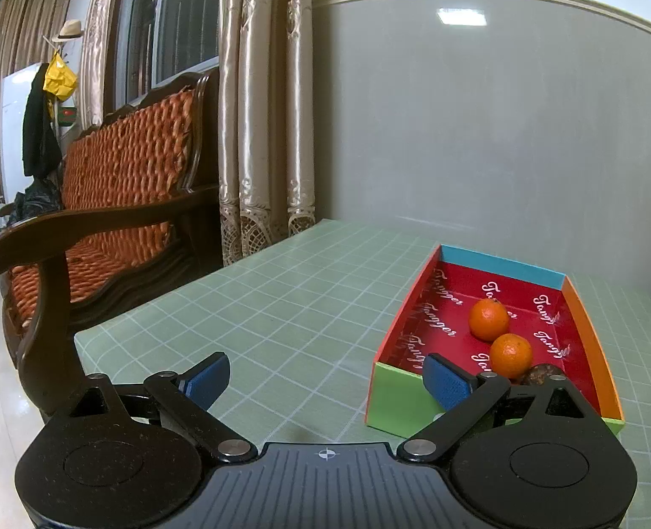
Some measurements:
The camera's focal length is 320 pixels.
The colourful box at pixel (395,405) lies at roughly 169 millimetres from the camera.
Looking at the point at (135,220) and the dark brown fruit at pixel (539,374), what sits nearer the lens is the dark brown fruit at pixel (539,374).
In camera coordinates, the wooden armchair at pixel (116,225) has a depth of 503 millimetres.
The distance from the camera to the point at (298,31) exceeds that to the point at (500,42) by 120 millimetres.
From the point at (298,31) to the colourful box at pixel (395,405) it is 684 millimetres.
The camera is separated from the point at (523,155) by 466 millimetres.
